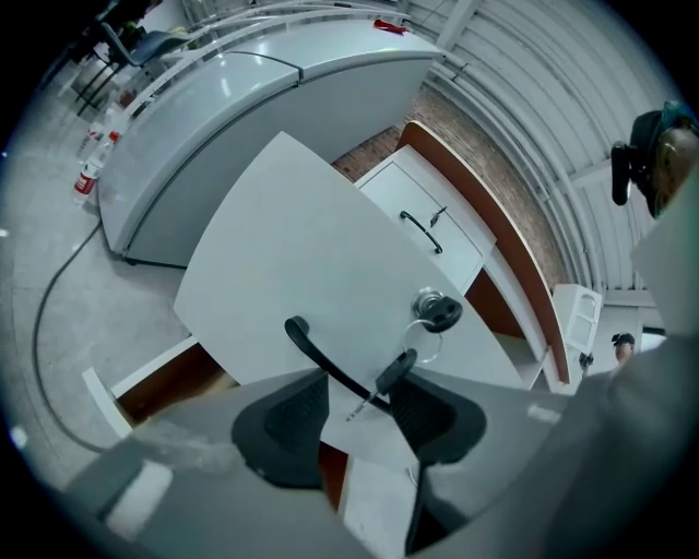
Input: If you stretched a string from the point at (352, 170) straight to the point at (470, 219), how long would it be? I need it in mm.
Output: 760
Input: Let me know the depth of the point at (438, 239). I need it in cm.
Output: 31.0
